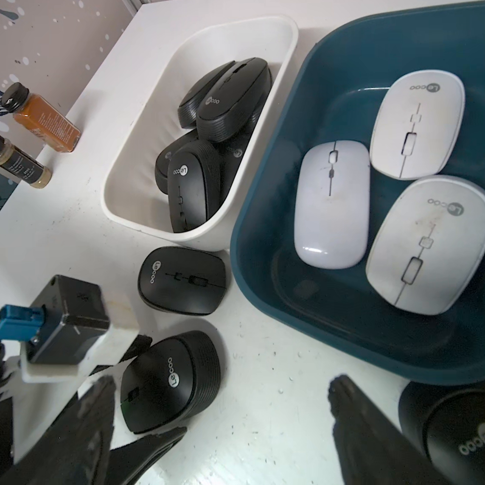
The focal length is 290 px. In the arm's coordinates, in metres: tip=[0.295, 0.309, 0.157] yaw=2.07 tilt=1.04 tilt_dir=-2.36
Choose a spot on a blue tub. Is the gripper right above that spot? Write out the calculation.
Blue tub: pixel (434, 15)
Going straight down, the gripper lands at: (307, 396)
Error right in the picture ~ 0.139 m
Error up in the picture ~ 0.233 m
Picture right, in the arm's axes = (cos(yaw), sin(yaw)) = (cos(2.07), sin(2.07)) = (-0.479, 0.878)
Picture up, in the arm's axes = (-sin(yaw), cos(yaw)) = (-0.878, -0.479)
Move = error right * picture right + error up * picture up = 0.139 * (-0.479, 0.878) + 0.233 * (-0.878, -0.479) = (-0.271, 0.010) m
Goal = tip + move = (0.295, 0.309) + (-0.271, 0.010) = (0.024, 0.319) m
Distance to move = sqrt((-0.271)**2 + 0.010**2) = 0.271 m
Lined up (within 0.02 m)? 0.271 >= 0.02, so no
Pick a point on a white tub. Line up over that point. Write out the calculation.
White tub: pixel (202, 33)
Going straight down, the gripper lands at: (307, 396)
Error right in the picture ~ -0.062 m
Error up in the picture ~ 0.358 m
Picture right, in the arm's axes = (cos(yaw), sin(yaw)) = (cos(2.07), sin(2.07)) = (-0.479, 0.878)
Picture up, in the arm's axes = (-sin(yaw), cos(yaw)) = (-0.878, -0.479)
Move = error right * picture right + error up * picture up = -0.062 * (-0.479, 0.878) + 0.358 * (-0.878, -0.479) = (-0.285, -0.226) m
Goal = tip + move = (0.295, 0.309) + (-0.285, -0.226) = (0.010, 0.083) m
Distance to move = sqrt((-0.285)**2 + (-0.226)**2) = 0.364 m
Lined up before the move (within 0.02 m)? 0.364 >= 0.02, so no
